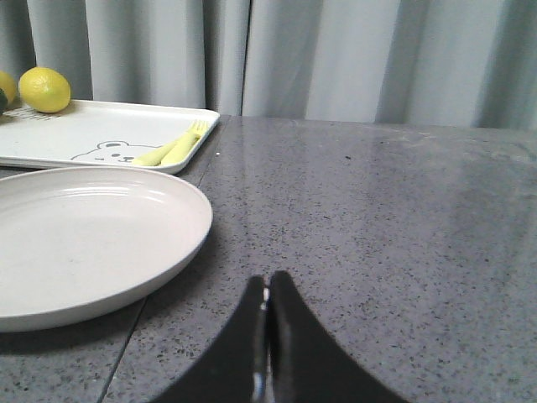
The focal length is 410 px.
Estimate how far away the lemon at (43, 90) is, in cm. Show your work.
True span ~ 6.3 cm
Endpoints: (29, 105), (60, 74)
Span in the image = sqrt((60 - 29)**2 + (105 - 74)**2) = 44 px
Depth = focal length * true span / span in the image = 410 * 6.3 / 44 = 58.7 cm
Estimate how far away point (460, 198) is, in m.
0.416
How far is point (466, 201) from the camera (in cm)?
41.1
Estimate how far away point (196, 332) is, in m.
0.227
